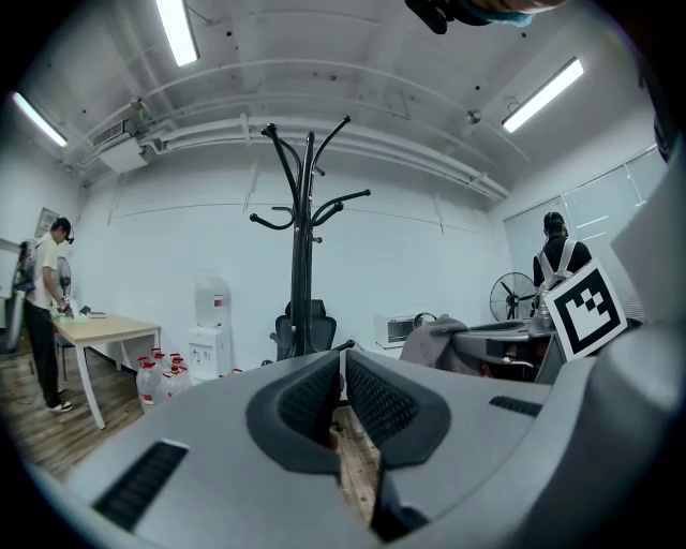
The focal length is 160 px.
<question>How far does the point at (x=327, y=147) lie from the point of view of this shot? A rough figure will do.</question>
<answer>155 cm.</answer>
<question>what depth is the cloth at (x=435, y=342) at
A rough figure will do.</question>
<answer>19 cm.</answer>
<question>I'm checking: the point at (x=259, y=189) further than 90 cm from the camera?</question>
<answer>Yes.</answer>
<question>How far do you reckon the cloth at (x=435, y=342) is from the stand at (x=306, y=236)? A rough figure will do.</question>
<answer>37 cm.</answer>
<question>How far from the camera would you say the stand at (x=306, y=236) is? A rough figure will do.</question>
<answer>42 cm.</answer>
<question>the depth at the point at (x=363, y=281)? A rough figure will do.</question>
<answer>174 cm.</answer>
